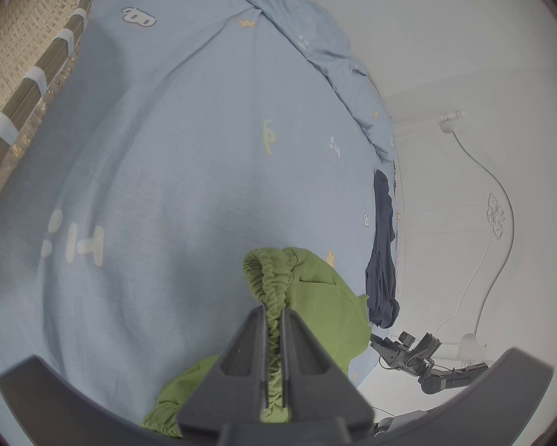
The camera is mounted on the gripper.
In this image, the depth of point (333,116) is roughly 14.7 inches.
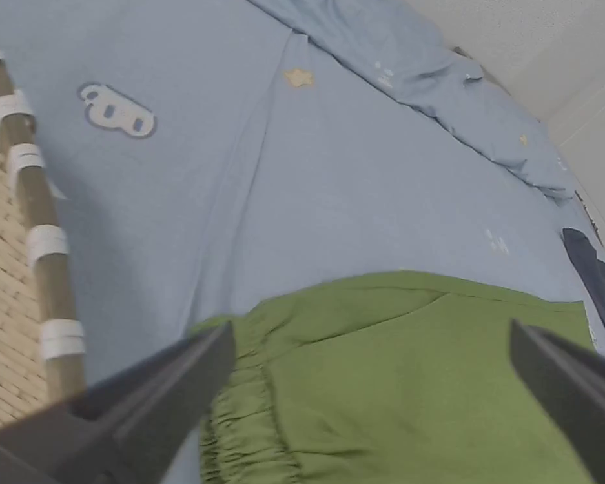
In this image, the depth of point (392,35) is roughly 16.8 inches.
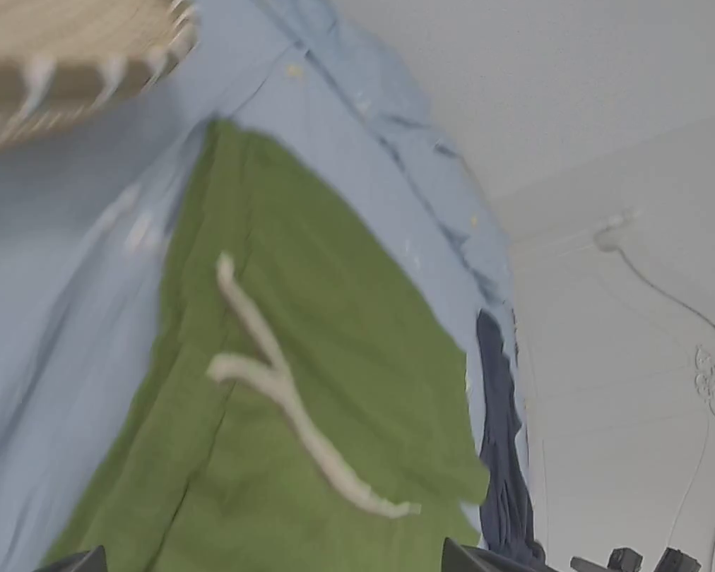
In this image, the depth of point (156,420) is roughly 4.6 inches.
